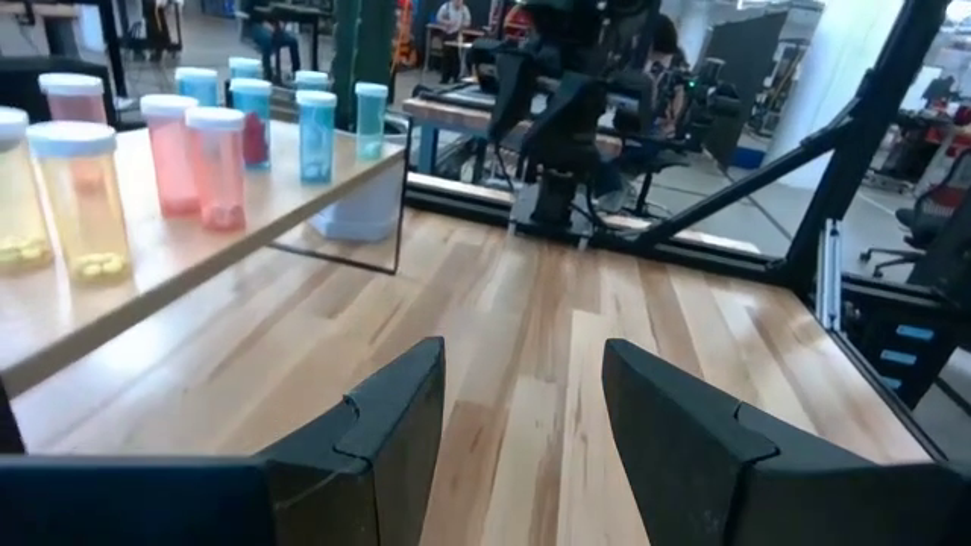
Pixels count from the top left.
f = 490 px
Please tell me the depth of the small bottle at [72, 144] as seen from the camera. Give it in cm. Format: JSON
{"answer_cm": 18}
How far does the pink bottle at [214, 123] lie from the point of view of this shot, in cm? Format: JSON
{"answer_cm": 24}
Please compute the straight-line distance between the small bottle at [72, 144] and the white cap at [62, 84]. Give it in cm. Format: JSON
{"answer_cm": 12}
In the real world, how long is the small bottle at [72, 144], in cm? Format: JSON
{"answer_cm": 6}
